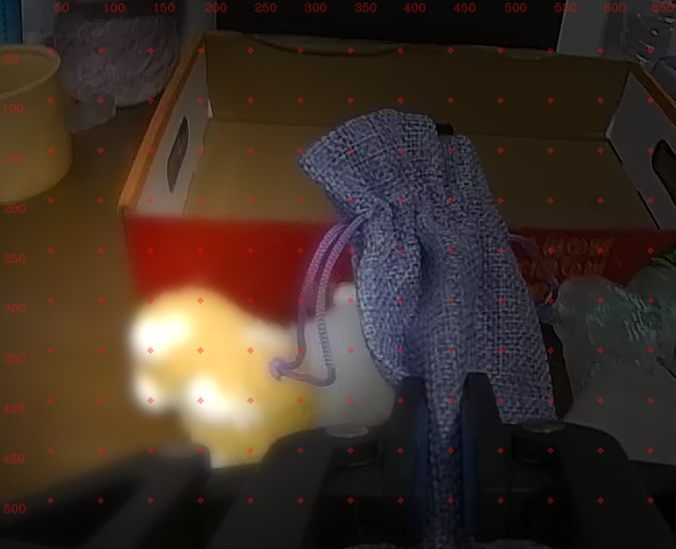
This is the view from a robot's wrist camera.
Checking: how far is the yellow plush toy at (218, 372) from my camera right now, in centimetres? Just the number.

30.0

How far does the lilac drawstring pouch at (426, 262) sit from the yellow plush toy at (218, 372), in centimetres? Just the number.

14.6

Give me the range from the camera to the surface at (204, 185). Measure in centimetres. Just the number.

50.7

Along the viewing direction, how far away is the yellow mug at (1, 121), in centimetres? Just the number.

45.2

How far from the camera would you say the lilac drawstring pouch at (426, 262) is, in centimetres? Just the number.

17.7

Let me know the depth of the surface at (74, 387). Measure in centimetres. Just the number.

36.5

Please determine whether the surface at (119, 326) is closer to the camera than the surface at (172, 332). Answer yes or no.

No

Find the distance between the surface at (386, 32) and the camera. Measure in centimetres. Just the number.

54.2

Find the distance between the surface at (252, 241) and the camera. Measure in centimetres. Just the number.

36.3

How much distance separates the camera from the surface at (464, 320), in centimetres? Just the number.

16.5

